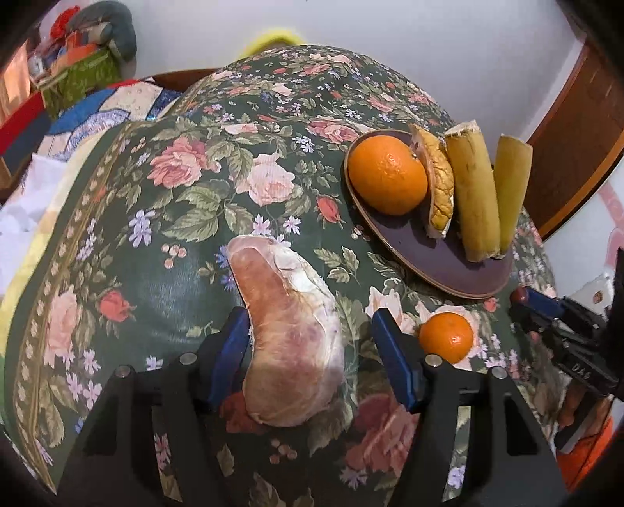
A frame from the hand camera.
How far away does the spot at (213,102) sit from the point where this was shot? It's roughly 221 millimetres from the lens.
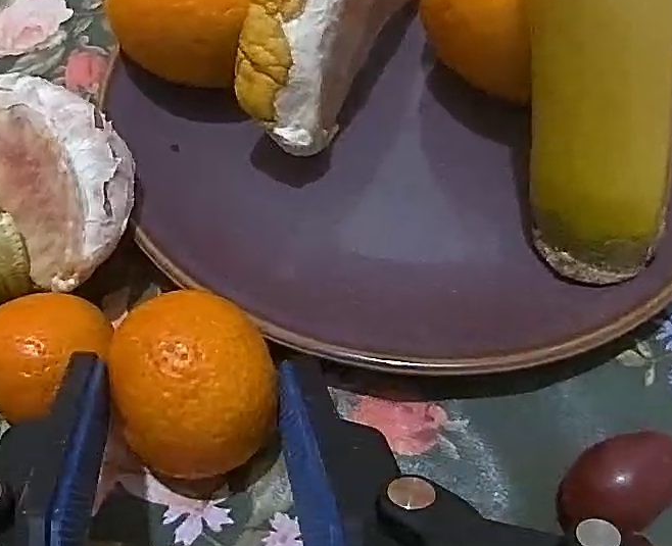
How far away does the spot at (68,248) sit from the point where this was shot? It's roughly 133 millimetres from the lens.
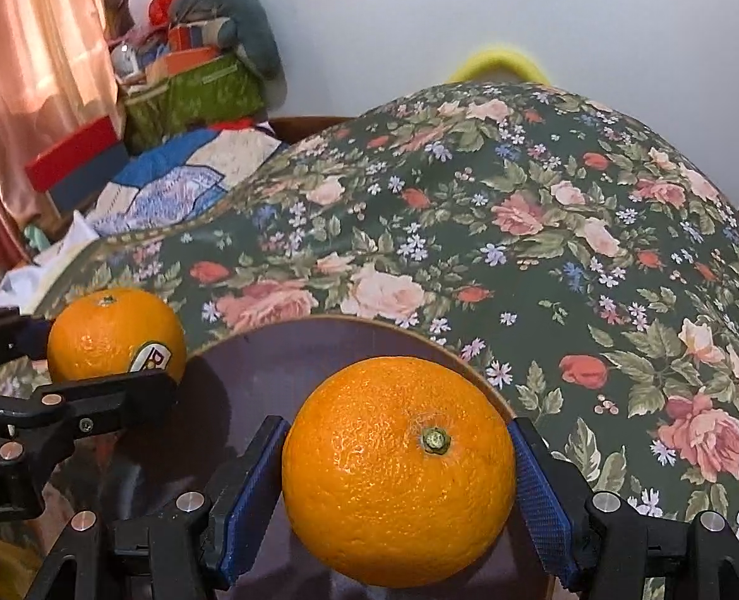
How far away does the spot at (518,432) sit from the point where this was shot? It's roughly 96 millimetres from the lens.
